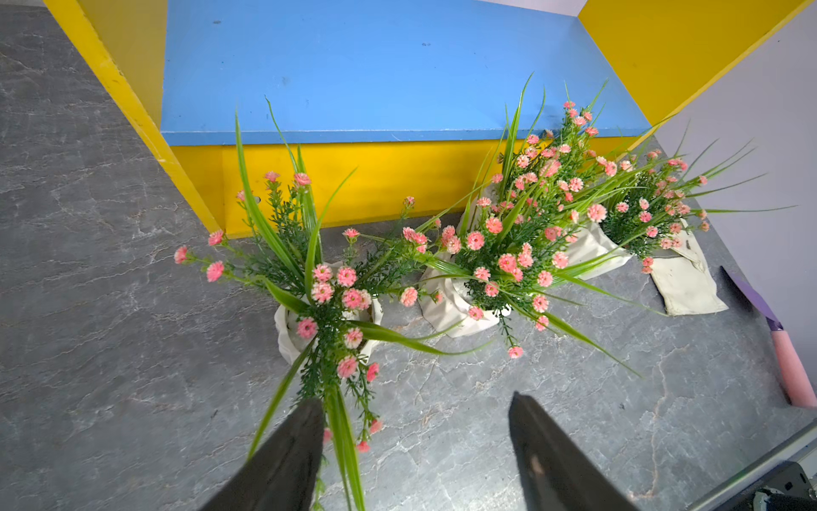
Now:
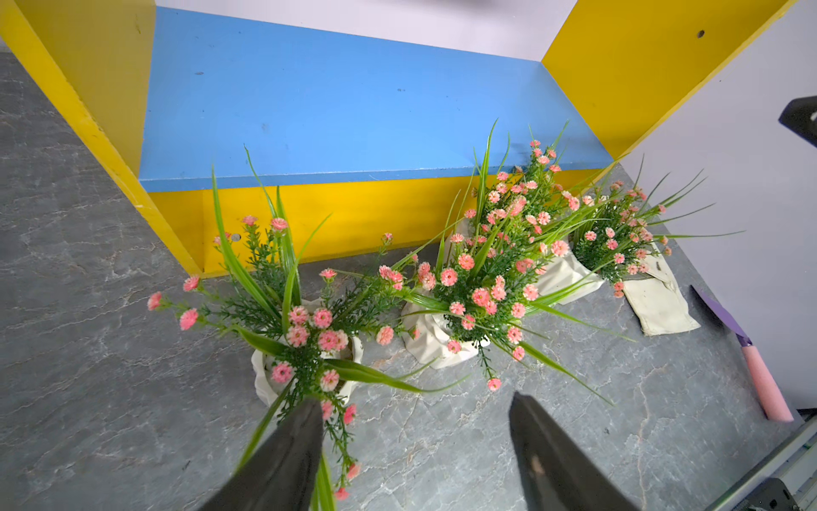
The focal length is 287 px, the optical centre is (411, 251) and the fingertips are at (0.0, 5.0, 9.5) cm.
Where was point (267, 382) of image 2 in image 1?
[289, 340]
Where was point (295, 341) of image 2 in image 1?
[320, 297]
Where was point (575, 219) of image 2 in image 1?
[609, 187]
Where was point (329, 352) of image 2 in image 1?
[352, 311]
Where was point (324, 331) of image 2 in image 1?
[348, 289]
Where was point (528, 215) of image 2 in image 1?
[559, 180]
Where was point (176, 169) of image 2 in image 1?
[198, 122]
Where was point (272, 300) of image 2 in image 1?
[295, 259]
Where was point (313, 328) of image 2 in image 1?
[337, 286]
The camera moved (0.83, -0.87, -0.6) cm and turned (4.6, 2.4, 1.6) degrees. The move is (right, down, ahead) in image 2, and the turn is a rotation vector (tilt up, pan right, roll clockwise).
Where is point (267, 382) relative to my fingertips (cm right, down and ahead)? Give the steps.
Same point in image 1: (289, 340)
Lens distortion: small, but non-square pixels can throw off triangulation
Depth by eye ≈ 21.0 cm
Right of the camera ≈ -10.6 cm
Down from the camera ≈ 9.0 cm
From the fingertips = (right, down, depth) − fingertips = (-10.6, 9.0, 21.0) − (0.0, 5.0, 9.5) = (-10.6, 4.0, 11.5) cm
Between the fingers? no
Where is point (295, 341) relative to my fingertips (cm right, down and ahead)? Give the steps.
Same point in image 1: (320, 297)
Lens distortion: small, but non-square pixels can throw off triangulation
Depth by eye ≈ 15.1 cm
Right of the camera ≈ -6.1 cm
Down from the camera ≈ 4.4 cm
From the fingertips = (right, down, depth) − fingertips = (-6.1, 4.4, 15.1) − (0.0, 5.0, 9.5) = (-6.1, -0.6, 5.6) cm
Between the fingers? no
